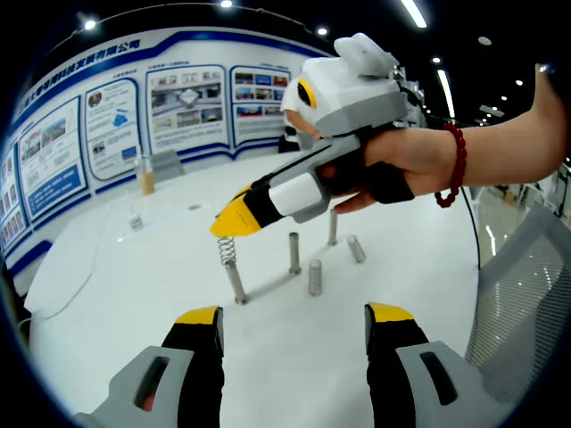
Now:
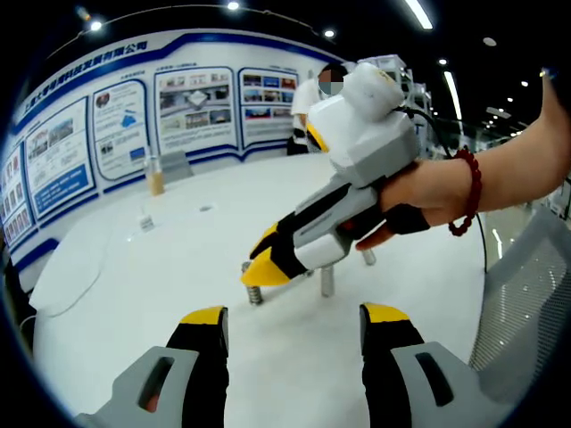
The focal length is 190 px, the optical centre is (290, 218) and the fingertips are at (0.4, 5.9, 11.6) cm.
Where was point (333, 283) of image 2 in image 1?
[322, 280]
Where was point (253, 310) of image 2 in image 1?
[242, 308]
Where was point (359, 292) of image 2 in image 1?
[349, 288]
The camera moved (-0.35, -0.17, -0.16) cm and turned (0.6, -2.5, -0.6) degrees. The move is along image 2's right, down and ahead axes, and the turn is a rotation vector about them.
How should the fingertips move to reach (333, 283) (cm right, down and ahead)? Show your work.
In image 1: (322, 280)
Lens distortion: small
Corrected for the turn = (322, 280) rotated by (-0.6, 2.5, 0.6) degrees = (330, 283)
Parallax in x = 330 − 333 = -3 px, too small to triangulate
Depth ≈ 22.5 cm
Right of the camera ≈ 5.5 cm
Down from the camera ≈ 8.1 cm
Offset = (right, down, depth) − fingertips = (5.5, 8.1, 22.5) − (0.4, 5.9, 11.6) = (5.1, 2.2, 10.9) cm
Would closing now pinch that exact spot? no
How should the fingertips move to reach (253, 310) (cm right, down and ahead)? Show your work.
In image 1: (242, 308)
Lens distortion: small
Corrected for the turn = (242, 308) rotated by (-0.6, 2.5, 0.6) degrees = (250, 309)
Parallax in x = 250 − 253 = -3 px, too small to triangulate
Depth ≈ 19.5 cm
Right of the camera ≈ -4.1 cm
Down from the camera ≈ 10.5 cm
Offset = (right, down, depth) − fingertips = (-4.1, 10.5, 19.5) − (0.4, 5.9, 11.6) = (-4.5, 4.6, 7.9) cm
Would closing now pinch that exact spot? no
